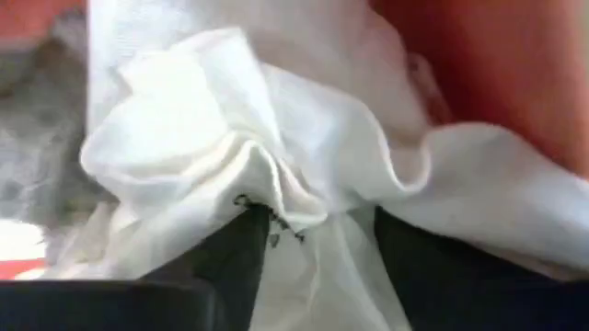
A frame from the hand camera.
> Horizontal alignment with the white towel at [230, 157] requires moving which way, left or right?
Left
